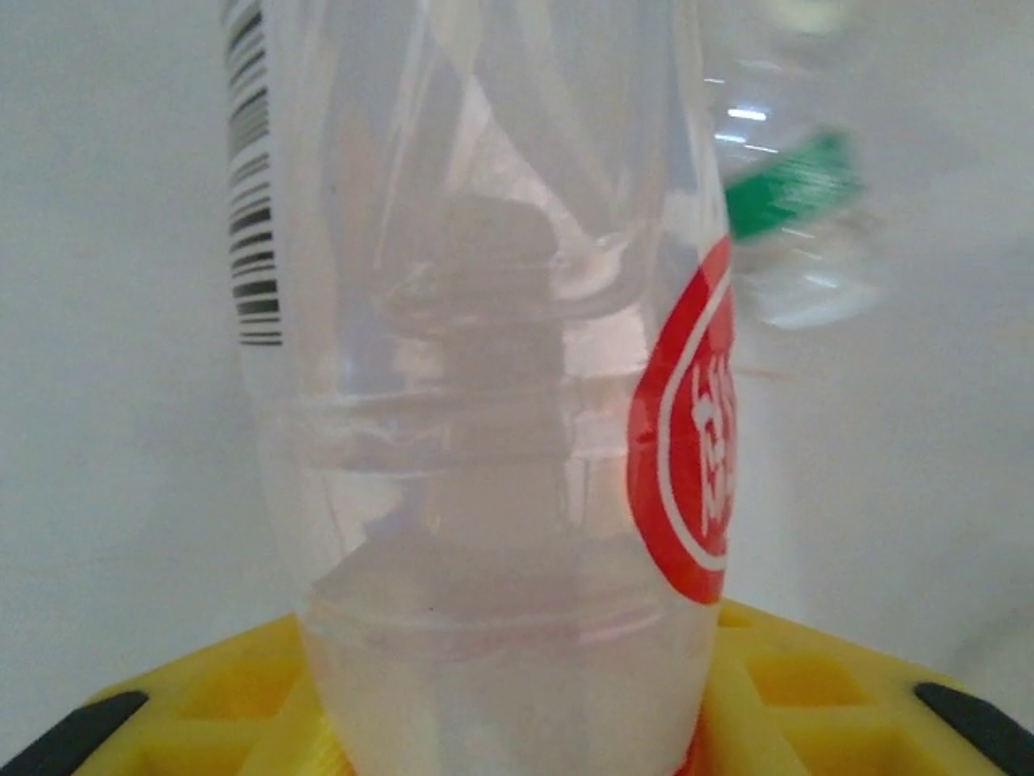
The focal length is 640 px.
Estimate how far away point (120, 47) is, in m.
0.146
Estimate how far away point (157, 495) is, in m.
0.143
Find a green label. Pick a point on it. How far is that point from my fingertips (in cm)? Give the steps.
Where the fingertips would meet: at (528, 623), depth: about 9.4 cm
Green label: at (810, 181), depth: about 17.3 cm
Forward = object depth - fingertip depth = 17.3 - 9.4 = 7.9 cm
Right of the fingertips: about 7.9 cm
Down from the fingertips: about -9.1 cm
Straight-line distance = sqrt(forward^2 + right^2 + down^2) = sqrt(7.9^2 + 7.9^2 + (-9.1)^2) = 14.4 cm
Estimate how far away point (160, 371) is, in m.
0.145
